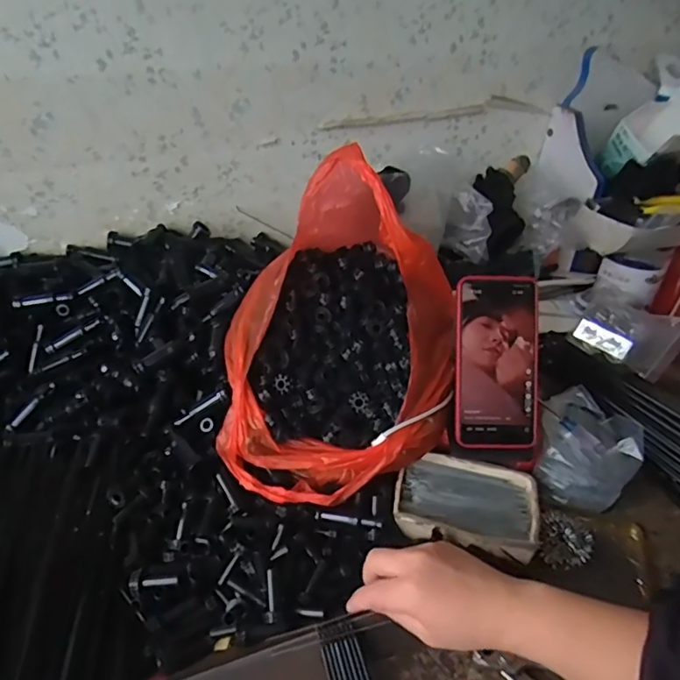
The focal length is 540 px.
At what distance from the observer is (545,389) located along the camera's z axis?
0.676 meters

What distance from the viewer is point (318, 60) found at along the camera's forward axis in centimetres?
67.7

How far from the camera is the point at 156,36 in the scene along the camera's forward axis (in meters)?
0.597

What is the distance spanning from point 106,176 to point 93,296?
15.0cm

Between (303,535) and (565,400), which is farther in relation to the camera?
(565,400)

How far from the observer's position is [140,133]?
648 mm

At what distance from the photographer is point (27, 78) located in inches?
22.66

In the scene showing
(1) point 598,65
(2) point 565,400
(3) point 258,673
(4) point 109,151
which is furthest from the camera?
(1) point 598,65

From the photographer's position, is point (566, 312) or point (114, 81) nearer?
point (114, 81)

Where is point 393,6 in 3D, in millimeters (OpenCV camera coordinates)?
(66, -410, 668)

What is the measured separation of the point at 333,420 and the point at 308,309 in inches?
4.57

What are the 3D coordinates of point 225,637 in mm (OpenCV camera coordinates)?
(-91, 236, 430)

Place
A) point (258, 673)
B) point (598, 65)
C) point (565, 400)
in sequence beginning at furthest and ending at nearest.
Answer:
1. point (598, 65)
2. point (565, 400)
3. point (258, 673)

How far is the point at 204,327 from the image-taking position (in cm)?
57.7

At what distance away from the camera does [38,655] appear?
0.383 metres

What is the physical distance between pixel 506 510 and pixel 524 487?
0.034 meters

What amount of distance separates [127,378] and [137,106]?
0.321 m

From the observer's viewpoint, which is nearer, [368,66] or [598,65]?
[368,66]

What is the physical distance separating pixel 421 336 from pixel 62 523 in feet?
1.168

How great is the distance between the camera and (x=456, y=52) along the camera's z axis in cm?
73.6

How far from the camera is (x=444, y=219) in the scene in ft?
2.435

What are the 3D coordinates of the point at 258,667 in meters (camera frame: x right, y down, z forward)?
(-0.060, 0.239, 0.396)

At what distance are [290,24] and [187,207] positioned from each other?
0.257 meters
